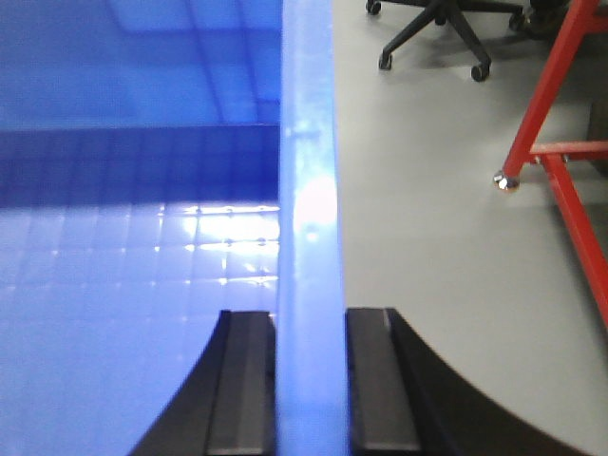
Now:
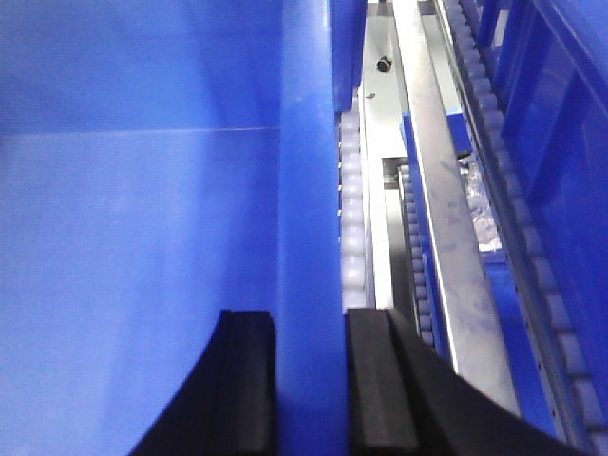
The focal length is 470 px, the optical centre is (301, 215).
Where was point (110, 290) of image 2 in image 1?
[102, 276]
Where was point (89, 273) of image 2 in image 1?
[81, 259]
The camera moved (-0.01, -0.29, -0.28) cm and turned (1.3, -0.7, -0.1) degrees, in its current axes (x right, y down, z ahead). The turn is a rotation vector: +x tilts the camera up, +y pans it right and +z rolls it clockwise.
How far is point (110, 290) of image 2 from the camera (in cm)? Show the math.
In image 1: (102, 276)
Lens distortion: small
Without the rotation = (102, 276) rotated by (-1.3, 0.7, 0.1) degrees = (108, 286)
Disparity in y = 286 - 290 = -4 px, too small to triangulate
Depth by eye ≈ 28.4 cm
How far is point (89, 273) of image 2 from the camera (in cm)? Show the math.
In image 1: (81, 259)
Lens distortion: small
Without the rotation = (81, 259) rotated by (-1.3, 0.7, 0.1) degrees = (87, 269)
Disparity in y = 269 - 273 = -4 px, too small to triangulate
Depth by eye ≈ 29.0 cm
